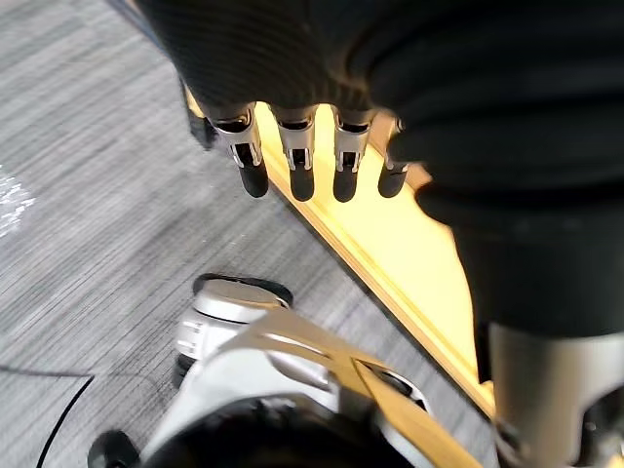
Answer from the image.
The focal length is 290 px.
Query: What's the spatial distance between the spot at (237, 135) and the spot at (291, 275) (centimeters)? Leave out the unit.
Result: 45.1
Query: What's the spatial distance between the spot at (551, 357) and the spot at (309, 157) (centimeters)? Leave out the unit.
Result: 13.8
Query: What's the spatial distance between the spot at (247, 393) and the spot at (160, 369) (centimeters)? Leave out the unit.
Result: 42.4
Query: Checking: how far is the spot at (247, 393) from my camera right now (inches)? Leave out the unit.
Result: 6.7
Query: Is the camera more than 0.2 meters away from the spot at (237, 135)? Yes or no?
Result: no
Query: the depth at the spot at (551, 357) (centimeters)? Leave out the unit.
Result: 5.6
